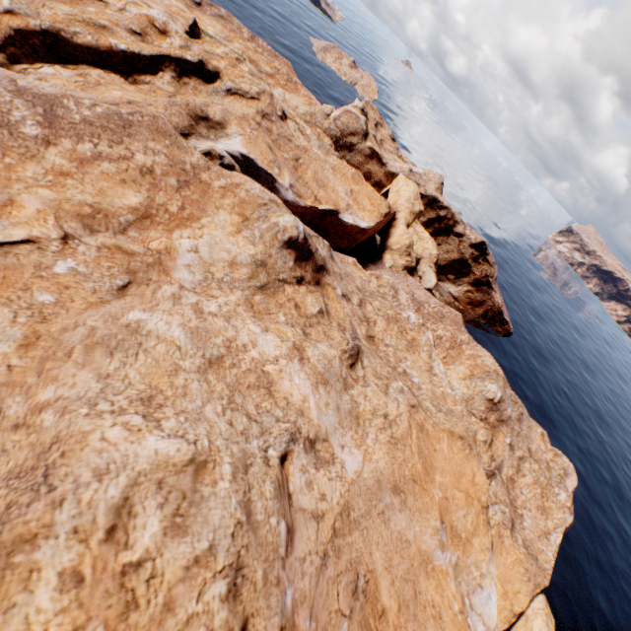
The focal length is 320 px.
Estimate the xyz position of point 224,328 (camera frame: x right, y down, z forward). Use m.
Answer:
(-4.70, 0.69, 16.27)

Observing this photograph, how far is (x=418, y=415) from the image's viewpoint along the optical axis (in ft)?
62.1

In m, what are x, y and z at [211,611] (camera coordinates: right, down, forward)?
(-2.95, 8.40, 8.95)

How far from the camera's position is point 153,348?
1347cm

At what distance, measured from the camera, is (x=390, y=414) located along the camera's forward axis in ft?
59.1

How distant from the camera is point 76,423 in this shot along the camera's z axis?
979 cm

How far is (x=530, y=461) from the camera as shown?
3272 cm

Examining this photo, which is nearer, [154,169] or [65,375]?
[65,375]

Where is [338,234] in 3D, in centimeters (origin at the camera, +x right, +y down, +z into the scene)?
(263, -924, 3584)

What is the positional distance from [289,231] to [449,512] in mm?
18663

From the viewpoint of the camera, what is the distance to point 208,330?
15.7 meters

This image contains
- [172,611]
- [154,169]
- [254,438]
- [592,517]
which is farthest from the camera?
[592,517]

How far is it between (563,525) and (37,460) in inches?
1592

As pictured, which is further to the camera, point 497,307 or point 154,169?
point 497,307

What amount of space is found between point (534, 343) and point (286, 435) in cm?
7735

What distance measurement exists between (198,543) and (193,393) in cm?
511

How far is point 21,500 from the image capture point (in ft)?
26.3

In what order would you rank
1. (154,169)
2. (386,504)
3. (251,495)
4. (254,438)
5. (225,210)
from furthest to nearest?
(225,210) > (154,169) > (386,504) > (254,438) > (251,495)

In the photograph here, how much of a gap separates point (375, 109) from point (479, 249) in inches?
1465

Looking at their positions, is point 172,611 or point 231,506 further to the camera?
point 231,506

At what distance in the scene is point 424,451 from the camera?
17719mm

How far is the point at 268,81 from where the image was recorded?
48.3 metres

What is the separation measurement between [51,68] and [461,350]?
141 ft
